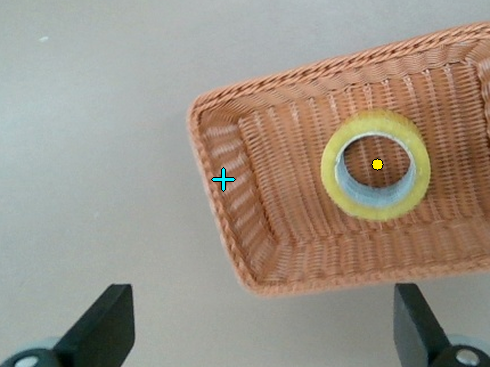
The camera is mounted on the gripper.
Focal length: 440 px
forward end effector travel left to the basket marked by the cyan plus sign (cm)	33.8
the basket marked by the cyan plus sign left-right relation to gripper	left
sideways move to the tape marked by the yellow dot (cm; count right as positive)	10.7
